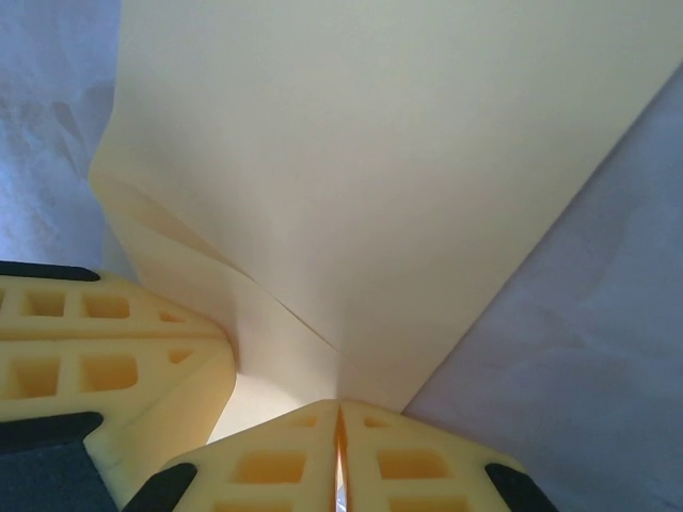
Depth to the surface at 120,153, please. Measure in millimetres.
103 mm
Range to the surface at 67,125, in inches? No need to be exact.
4 in
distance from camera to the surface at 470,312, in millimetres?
68 mm
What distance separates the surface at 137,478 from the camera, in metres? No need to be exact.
0.07 m
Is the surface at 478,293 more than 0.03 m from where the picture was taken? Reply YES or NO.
YES
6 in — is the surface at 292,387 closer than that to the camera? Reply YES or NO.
YES
